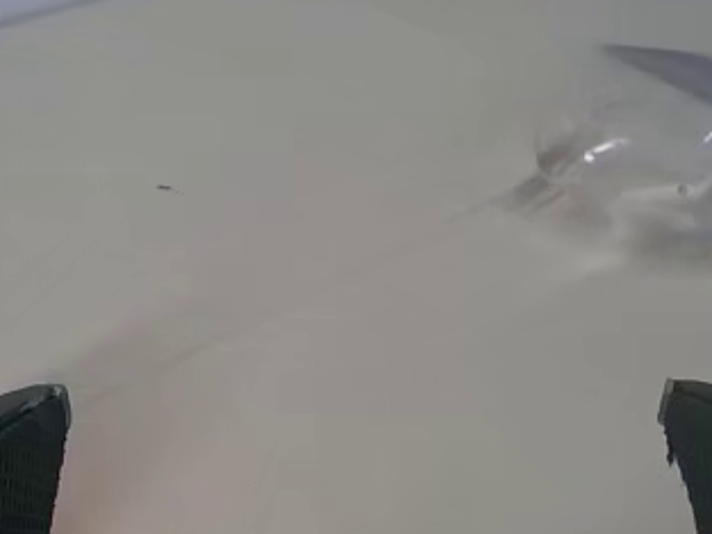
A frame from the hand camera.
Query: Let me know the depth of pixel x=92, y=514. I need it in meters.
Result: 0.239
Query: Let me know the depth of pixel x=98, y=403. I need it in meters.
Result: 0.276
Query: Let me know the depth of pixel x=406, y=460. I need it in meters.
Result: 0.259
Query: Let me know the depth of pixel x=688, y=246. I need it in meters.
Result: 0.351
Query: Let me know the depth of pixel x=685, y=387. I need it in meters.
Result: 0.101
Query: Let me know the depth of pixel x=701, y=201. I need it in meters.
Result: 0.350
